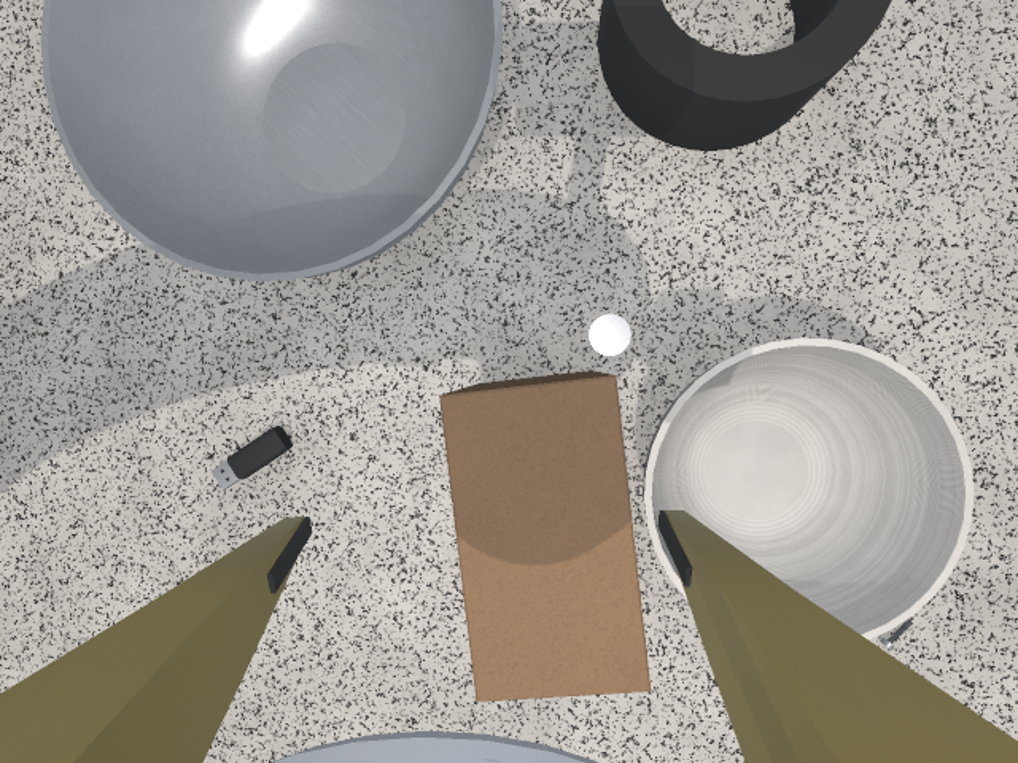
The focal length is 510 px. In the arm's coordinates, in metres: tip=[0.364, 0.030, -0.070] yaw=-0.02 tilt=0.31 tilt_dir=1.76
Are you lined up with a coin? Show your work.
Coin: at (610, 334)
Going straight down, the gripper lands at: (492, 499)
Error right in the picture ≈ 0.050 m
Error up in the picture ≈ 0.058 m
Picture right, in the arm's axes = (cos(yaw), sin(yaw)) = (cos(-0.02), sin(-0.02)) = (1.000, -0.020)
Picture up, in the arm's axes = (-sin(yaw), cos(yaw)) = (0.020, 1.000)
Move = error right × picture right + error up × picture up = 0.050 × (1.000, -0.020) + 0.058 × (0.020, 1.000) = (0.051, 0.057) m
Goal = tip + move = (0.364, 0.030) + (0.051, 0.057) = (0.415, 0.087) m
Distance to move = √(0.051² + 0.057²) = 0.076 m
Lined up (within 0.02 m)? 0.076 ≥ 0.02, so no
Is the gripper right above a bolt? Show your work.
Bolt: at (896, 635)
Going straight down, the gripper lands at: (492, 499)
Error right in the picture ≈ 0.186 m
Error up in the picture ≈ -0.092 m
Picture right, in the arm's axes = (cos(yaw), sin(yaw)) = (cos(-0.02), sin(-0.02)) = (1.000, -0.020)
Picture up, in the arm's axes = (-sin(yaw), cos(yaw)) = (0.020, 1.000)
Move = error right × picture right + error up × picture up = 0.186 × (1.000, -0.020) + (-0.092) × (0.020, 1.000) = (0.184, -0.096) m
Goal = tip + move = (0.364, 0.030) + (0.184, -0.096) = (0.548, -0.066) m
Distance to move = √(0.184² + (-0.096)²) = 0.208 m
Lined up (within 0.02 m)? 0.208 ≥ 0.02, so no
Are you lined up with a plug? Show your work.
Plug: at (253, 457)
Going straight down, the gripper lands at: (492, 499)
Error right in the picture ≈ -0.136 m
Error up in the picture ≈ -0.001 m
Picture right, in the arm's axes = (cos(yaw), sin(yaw)) = (cos(-0.02), sin(-0.02)) = (1.000, -0.020)
Picture up, in the arm's axes = (-sin(yaw), cos(yaw)) = (0.020, 1.000)
Move = error right × picture right + error up × picture up = -0.136 × (1.000, -0.020) + (-0.001) × (0.020, 1.000) = (-0.136, 0.002) m
Goal = tip + move = (0.364, 0.030) + (-0.136, 0.002) = (0.228, 0.032) m
Distance to move = √((-0.136)² + 0.002²) = 0.136 m
Lined up (within 0.02 m)? 0.136 ≥ 0.02, so no
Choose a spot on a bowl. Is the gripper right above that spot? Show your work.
Bowl: at (819, 476)
Going straight down, the gripper lands at: (492, 499)
Error right in the picture ≈ 0.149 m
Error up in the picture ≈ -0.013 m (as if seen from straight overhead; perspective puts the point's pixel above the landing spot)
Picture right, in the arm's axes = (cos(yaw), sin(yaw)) = (cos(-0.02), sin(-0.02)) = (1.000, -0.020)
Picture up, in the arm's axes = (-sin(yaw), cos(yaw)) = (0.020, 1.000)
Move = error right × picture right + error up × picture up = 0.149 × (1.000, -0.020) + (-0.013) × (0.020, 1.000) = (0.149, -0.016) m
Goal = tip + move = (0.364, 0.030) + (0.149, -0.016) = (0.513, 0.014) m
Distance to move = √(0.149² + (-0.016)²) = 0.150 m
Lined up (within 0.02 m)? 0.150 ≥ 0.02, so no
